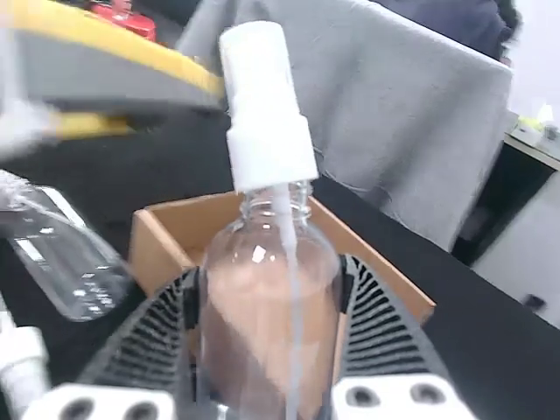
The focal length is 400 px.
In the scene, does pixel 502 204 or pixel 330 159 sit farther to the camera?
pixel 502 204

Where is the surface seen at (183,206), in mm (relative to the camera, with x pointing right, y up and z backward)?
(-70, -1, -301)

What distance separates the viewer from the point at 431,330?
13.48 inches

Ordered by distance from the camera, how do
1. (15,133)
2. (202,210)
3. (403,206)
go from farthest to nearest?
(403,206) > (202,210) > (15,133)

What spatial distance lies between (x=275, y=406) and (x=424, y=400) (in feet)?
0.18

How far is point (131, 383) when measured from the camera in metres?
0.09

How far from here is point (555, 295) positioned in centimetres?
100.9

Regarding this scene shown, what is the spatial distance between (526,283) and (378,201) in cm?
78.4

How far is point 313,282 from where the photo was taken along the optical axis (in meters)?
0.12

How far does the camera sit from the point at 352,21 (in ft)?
1.51

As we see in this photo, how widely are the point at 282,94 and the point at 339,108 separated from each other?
0.41 m

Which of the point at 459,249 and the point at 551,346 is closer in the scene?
the point at 551,346

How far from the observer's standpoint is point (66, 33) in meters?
0.10

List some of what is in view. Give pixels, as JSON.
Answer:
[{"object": "clear bottle", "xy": [267, 333]}]

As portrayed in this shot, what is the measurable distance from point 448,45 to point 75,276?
41.4cm

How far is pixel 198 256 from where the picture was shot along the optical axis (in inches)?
12.49

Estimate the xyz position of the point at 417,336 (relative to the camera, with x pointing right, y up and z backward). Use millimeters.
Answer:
(34, -31, -95)

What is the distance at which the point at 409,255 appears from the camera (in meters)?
0.43
